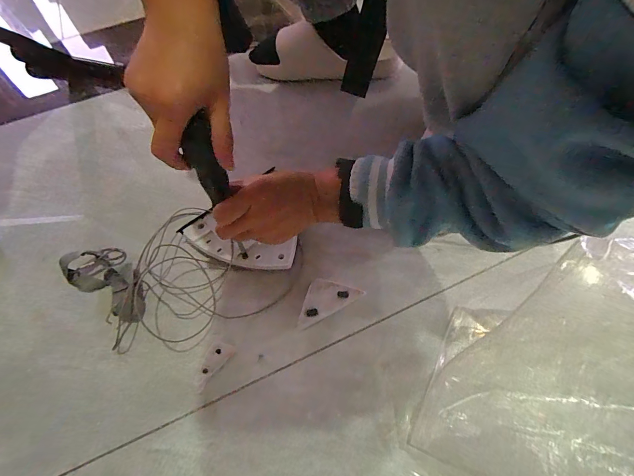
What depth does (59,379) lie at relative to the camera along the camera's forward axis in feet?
1.268

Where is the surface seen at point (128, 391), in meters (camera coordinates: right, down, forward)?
(-0.215, 0.174, 0.378)

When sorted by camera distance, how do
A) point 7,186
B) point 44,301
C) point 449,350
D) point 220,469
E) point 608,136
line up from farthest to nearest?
1. point 7,186
2. point 44,301
3. point 449,350
4. point 220,469
5. point 608,136

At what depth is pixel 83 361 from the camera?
1.297 feet

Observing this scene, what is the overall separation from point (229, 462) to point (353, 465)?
0.411 feet

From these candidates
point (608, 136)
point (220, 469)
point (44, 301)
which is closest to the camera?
point (608, 136)

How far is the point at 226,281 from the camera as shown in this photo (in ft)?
1.390

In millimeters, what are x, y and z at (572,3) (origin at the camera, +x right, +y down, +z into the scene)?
(108, -99, 140)

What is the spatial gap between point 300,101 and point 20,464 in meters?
0.631

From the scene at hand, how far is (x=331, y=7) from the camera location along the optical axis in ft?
1.710

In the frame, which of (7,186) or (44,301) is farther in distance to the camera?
(7,186)

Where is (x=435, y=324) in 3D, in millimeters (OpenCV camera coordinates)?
(142, 103, 395)

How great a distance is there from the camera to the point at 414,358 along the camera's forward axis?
378mm

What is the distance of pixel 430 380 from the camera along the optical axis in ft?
1.196

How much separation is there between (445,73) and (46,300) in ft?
1.733

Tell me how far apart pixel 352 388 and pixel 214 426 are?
0.501 feet

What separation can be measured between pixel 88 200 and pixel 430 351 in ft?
1.781

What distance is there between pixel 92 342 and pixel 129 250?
12.4 cm

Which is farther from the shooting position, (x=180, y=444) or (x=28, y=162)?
(x=28, y=162)

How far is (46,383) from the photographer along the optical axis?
38.4 cm

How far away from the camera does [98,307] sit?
1.403 feet

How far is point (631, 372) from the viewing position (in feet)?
1.051

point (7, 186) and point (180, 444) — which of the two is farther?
point (7, 186)
